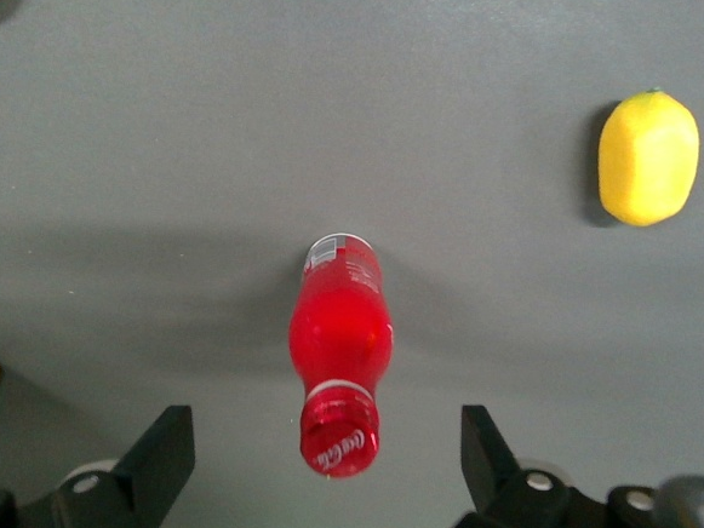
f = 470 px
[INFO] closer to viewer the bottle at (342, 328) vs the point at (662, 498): point at (662, 498)
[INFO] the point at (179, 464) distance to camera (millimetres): 132
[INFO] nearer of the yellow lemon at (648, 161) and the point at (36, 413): yellow lemon at (648, 161)
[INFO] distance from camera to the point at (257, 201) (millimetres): 317
